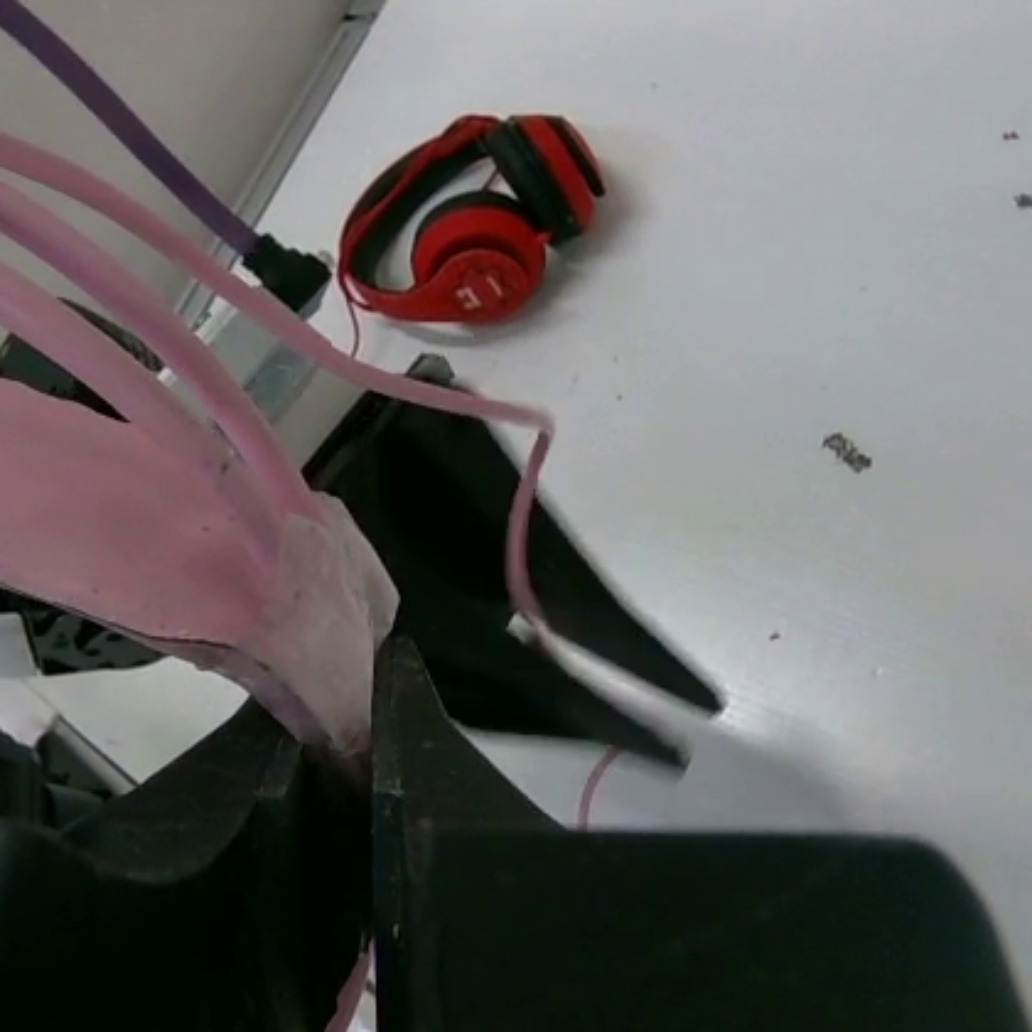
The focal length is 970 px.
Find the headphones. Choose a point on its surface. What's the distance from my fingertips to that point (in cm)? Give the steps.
Where the fingertips would meet: at (354, 654), depth ≈ 14.9 cm
Headphones: at (477, 256), depth ≈ 61.4 cm
Forward = object depth - fingertip depth = 61.4 - 14.9 = 46.5 cm
Right of the fingertips ≈ 6.0 cm
Down from the fingertips ≈ -19.4 cm
Straight-line distance = sqrt(forward^2 + right^2 + down^2) = sqrt(46.5^2 + 6.0^2 + (-19.4)^2) = 50.7 cm
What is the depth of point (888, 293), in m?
0.540
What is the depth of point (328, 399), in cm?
26.5
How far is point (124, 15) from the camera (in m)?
0.795
